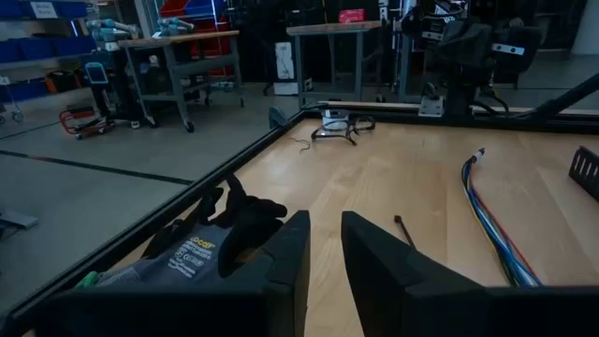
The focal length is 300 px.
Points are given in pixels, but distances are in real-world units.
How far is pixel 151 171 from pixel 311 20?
2.636 metres

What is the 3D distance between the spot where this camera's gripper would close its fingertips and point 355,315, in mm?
193

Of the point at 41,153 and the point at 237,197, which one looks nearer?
the point at 237,197

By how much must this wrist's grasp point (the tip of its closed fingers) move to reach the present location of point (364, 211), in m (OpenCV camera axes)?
(0.075, 0.035, 0.300)

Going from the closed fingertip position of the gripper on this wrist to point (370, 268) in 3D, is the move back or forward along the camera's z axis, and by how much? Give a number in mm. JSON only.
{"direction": "back", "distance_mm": 34}

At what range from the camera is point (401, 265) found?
0.217 feet

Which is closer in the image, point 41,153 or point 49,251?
point 49,251

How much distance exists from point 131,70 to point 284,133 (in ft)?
11.719

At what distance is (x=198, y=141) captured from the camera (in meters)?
3.154

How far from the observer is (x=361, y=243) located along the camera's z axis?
0.081 metres

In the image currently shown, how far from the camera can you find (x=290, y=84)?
4641mm

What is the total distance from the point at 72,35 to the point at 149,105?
2.298 m

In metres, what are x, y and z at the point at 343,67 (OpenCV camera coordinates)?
(0.525, -1.307, 3.826)

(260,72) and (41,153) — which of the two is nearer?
(41,153)

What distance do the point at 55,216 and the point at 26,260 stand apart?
458 millimetres

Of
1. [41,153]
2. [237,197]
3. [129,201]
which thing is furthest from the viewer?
[41,153]

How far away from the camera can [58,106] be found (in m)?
4.518

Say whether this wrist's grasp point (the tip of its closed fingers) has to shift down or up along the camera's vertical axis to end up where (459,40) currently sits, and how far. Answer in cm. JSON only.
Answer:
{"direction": "up", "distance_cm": 22.3}

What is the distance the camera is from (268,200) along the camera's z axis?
355 millimetres

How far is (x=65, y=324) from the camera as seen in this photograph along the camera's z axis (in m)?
0.036

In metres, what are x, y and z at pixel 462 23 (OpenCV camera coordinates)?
(0.258, -0.236, 0.480)

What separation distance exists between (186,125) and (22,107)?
9.119ft

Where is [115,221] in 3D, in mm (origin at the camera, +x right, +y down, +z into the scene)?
(-1183, 319, 1912)

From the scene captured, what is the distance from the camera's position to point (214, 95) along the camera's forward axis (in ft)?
16.621

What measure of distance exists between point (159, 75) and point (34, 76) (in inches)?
91.91

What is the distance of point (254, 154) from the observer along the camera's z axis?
0.602 m

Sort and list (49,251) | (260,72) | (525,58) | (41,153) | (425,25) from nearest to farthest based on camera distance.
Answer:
(525,58), (425,25), (49,251), (41,153), (260,72)
